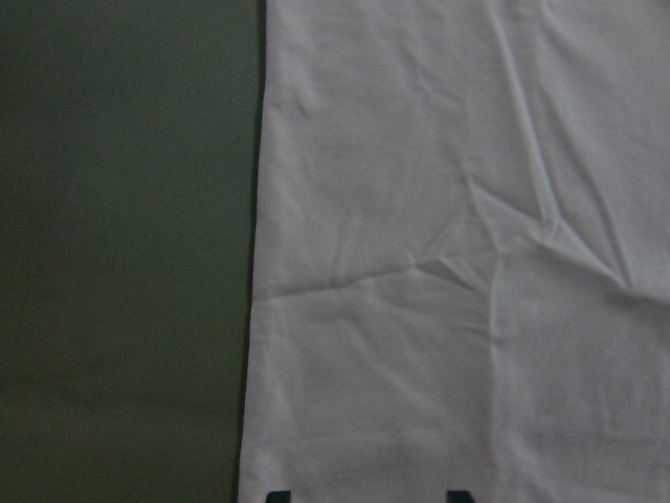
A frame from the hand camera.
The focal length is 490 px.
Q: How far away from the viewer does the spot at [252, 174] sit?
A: 20.1 centimeters
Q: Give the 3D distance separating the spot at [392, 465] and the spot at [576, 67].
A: 19.7 centimeters
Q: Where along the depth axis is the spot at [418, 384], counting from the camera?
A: 20.5 centimeters
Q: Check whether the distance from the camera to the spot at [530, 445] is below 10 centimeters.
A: no
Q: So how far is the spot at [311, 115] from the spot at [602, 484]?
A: 20.6 centimeters
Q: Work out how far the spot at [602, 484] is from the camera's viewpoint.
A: 21.5 centimeters
